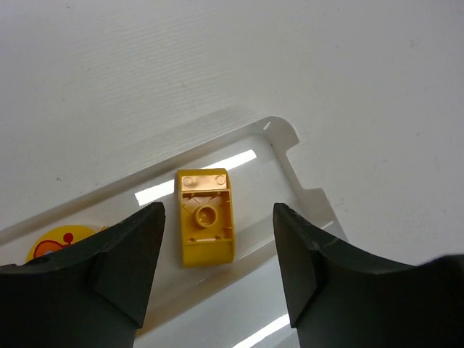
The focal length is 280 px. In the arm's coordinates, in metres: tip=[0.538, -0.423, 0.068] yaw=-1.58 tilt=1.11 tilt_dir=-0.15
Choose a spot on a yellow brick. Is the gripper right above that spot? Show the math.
Yellow brick: pixel (206, 227)
Where the gripper would land: (214, 212)
Offset right in the picture ≈ -0.005 m
Offset up in the picture ≈ -0.009 m
Picture right, in the arm's axes = (cos(yaw), sin(yaw)) = (cos(-1.58), sin(-1.58)) = (-0.009, -1.000)
Picture up, in the arm's axes = (-sin(yaw), cos(yaw)) = (1.000, -0.009)
Move = offset right · picture right + offset up · picture up = -0.005 · (-0.009, -1.000) + (-0.009) · (1.000, -0.009) = (-0.009, 0.005) m
Target = tip + move = (0.538, -0.423) + (-0.009, 0.005) = (0.529, -0.418) m
Distance to move = √((-0.009)² + 0.005²) = 0.010 m
Lined up (within 0.02 m)? 0.010 < 0.02, so yes
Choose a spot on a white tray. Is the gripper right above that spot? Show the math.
White tray: pixel (286, 133)
Where the gripper would land: (214, 212)
Offset right in the picture ≈ 0.058 m
Offset up in the picture ≈ 0.061 m
Picture right, in the arm's axes = (cos(yaw), sin(yaw)) = (cos(-1.58), sin(-1.58)) = (-0.009, -1.000)
Picture up, in the arm's axes = (-sin(yaw), cos(yaw)) = (1.000, -0.009)
Move = offset right · picture right + offset up · picture up = 0.058 · (-0.009, -1.000) + 0.061 · (1.000, -0.009) = (0.060, -0.059) m
Target = tip + move = (0.538, -0.423) + (0.060, -0.059) = (0.598, -0.482) m
Distance to move = √(0.060² + (-0.059)²) = 0.084 m
Lined up (within 0.02 m)? 0.084 ≥ 0.02, so no
